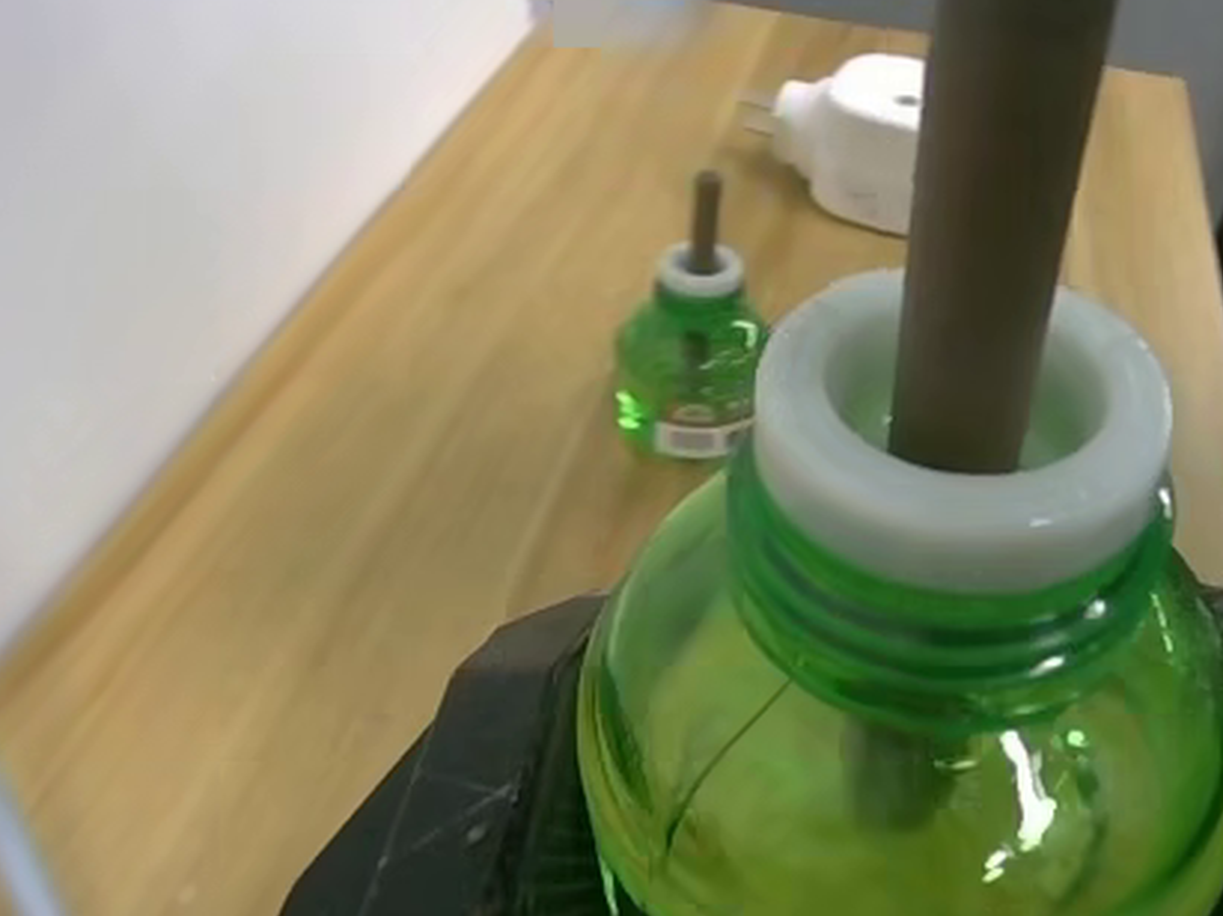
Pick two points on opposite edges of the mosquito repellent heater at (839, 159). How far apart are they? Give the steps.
Real size ≈ 5.2 cm
Endpoints: (834, 216), (849, 62)
Apparent size = √((849 - 834)² + (216 - 62)²) = 155 px
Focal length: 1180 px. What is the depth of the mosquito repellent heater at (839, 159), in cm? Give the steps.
Depth = focal length × real size / apparent size = 1180 × 5.2 / 155 = 39.6 cm
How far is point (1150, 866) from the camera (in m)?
0.068
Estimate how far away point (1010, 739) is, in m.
0.065
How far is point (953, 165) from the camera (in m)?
0.056
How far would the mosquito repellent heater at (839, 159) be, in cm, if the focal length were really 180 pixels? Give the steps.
Depth = focal length × real size / apparent size = 180 × 5.2 / 155 = 6.0 cm
